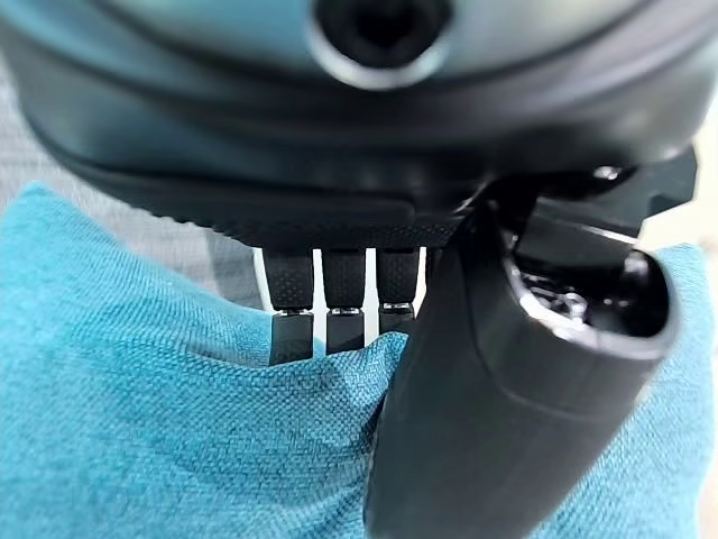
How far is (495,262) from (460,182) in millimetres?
17

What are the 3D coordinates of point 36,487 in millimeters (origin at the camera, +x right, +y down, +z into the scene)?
(-95, 58, 93)

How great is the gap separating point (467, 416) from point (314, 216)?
0.192ft

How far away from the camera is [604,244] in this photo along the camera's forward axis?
64mm

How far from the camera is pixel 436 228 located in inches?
3.60

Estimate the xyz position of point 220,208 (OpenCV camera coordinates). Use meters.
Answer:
(-0.032, -0.015, 0.069)

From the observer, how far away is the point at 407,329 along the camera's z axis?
12.8 cm

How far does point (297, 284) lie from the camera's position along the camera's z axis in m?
0.115

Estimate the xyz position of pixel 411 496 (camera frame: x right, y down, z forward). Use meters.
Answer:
(0.010, 0.061, 0.097)

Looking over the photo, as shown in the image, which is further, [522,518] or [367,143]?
[522,518]

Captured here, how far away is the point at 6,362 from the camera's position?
0.105m

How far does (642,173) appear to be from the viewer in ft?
0.209

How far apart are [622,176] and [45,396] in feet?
0.523

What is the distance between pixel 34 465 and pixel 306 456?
0.079 meters

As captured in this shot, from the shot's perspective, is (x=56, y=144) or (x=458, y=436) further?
(x=458, y=436)

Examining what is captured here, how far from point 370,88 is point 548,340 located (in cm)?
5.1

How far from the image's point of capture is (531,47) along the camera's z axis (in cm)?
4.4

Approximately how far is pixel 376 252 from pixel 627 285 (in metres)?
0.073

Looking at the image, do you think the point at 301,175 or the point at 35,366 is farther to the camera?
the point at 35,366

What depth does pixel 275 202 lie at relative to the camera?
69mm

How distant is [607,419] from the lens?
0.215 feet
